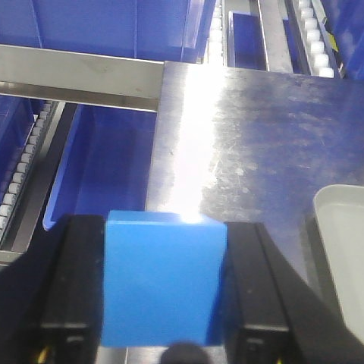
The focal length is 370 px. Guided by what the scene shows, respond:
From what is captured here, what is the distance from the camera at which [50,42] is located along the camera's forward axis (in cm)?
51.4

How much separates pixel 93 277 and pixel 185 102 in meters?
0.386

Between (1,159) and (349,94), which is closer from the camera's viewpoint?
(349,94)

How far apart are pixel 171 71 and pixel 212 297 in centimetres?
43.3

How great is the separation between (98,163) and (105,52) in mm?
608

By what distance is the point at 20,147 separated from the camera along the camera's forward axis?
108.7 centimetres

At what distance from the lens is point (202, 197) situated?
1.165 ft

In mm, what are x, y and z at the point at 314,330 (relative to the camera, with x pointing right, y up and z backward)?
(25, -28, -75)

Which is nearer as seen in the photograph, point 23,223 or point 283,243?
point 283,243

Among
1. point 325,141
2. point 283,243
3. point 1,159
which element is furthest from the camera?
point 1,159

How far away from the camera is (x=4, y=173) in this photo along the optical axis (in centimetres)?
97.7

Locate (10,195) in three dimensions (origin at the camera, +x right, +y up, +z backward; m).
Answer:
(-0.477, -0.039, -1.015)

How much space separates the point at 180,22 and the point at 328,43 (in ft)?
0.948

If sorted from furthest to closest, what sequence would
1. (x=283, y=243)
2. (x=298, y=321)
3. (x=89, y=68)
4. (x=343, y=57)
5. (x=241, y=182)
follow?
(x=343, y=57), (x=89, y=68), (x=241, y=182), (x=283, y=243), (x=298, y=321)

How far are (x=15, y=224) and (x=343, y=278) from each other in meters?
0.888

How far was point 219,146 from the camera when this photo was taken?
1.336 feet

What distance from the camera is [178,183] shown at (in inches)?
14.32

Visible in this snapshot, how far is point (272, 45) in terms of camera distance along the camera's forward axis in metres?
0.573

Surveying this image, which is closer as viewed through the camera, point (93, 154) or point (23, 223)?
point (23, 223)

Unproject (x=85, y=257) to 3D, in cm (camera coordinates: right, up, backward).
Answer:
(-2.4, -1.9, -9.4)

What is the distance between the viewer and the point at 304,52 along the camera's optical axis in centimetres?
65.4

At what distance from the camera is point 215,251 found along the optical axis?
103mm

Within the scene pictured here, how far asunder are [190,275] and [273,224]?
0.253 meters
